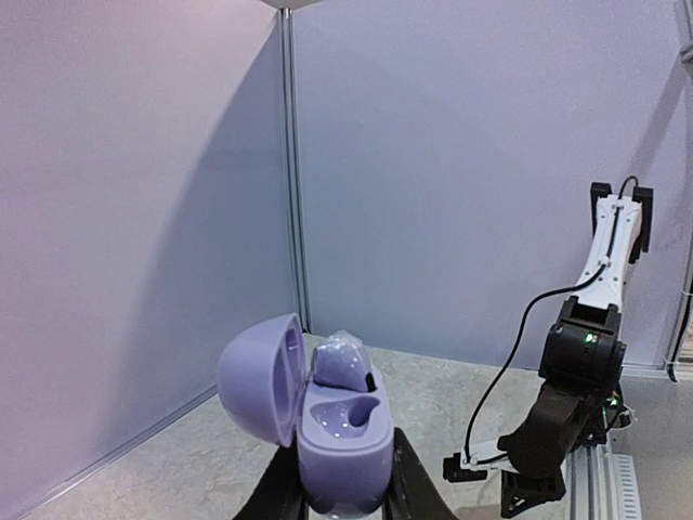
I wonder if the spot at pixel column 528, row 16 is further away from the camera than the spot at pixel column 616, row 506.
Yes.
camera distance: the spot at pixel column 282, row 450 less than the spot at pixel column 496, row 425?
Yes.
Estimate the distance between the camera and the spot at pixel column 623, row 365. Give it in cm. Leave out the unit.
67.6
